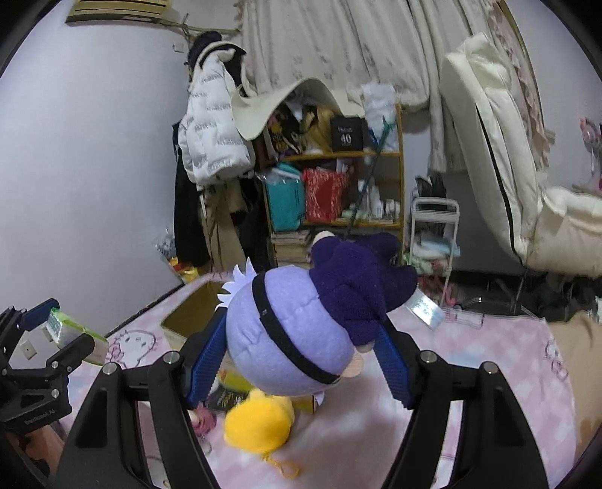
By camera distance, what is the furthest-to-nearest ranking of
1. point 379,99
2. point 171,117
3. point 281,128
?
point 171,117 → point 281,128 → point 379,99

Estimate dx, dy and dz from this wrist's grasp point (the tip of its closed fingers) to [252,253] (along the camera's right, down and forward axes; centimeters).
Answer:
(-27.1, -1.5, 118.3)

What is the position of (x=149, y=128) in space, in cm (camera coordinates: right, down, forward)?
(-87.0, -70.2, 100.2)

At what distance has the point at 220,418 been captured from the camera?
0.860 ft

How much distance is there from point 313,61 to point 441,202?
107.0 centimetres

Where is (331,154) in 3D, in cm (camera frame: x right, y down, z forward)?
(14.3, -42.9, 97.6)

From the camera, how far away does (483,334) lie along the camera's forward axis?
33.9cm

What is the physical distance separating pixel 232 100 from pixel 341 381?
114.0cm

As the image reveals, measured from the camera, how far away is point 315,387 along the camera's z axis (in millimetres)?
92

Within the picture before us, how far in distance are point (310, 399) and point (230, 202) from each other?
110.6cm

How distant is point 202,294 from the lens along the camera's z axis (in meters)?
0.395

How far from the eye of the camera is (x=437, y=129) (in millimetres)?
848

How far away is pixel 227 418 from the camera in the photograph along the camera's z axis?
0.225 meters

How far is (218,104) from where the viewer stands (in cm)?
85.0

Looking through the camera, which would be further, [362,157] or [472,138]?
[362,157]

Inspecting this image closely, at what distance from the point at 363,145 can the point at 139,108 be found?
125.1cm

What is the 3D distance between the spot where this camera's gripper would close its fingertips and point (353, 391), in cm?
25.5

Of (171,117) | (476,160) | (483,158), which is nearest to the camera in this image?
(483,158)

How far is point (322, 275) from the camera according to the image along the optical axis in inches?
4.00

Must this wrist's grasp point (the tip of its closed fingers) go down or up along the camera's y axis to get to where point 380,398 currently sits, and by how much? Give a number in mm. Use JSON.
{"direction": "down", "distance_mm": 182}

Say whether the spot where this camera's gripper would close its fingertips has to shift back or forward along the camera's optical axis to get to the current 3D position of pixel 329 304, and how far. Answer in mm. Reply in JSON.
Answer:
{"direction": "back", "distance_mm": 37}

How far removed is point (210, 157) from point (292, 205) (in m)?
0.448

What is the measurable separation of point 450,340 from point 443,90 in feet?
3.249

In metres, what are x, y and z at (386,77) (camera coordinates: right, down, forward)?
(0.441, -0.874, 0.874)

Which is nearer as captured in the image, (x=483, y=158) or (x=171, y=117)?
(x=483, y=158)

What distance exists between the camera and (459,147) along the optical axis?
2.729 ft
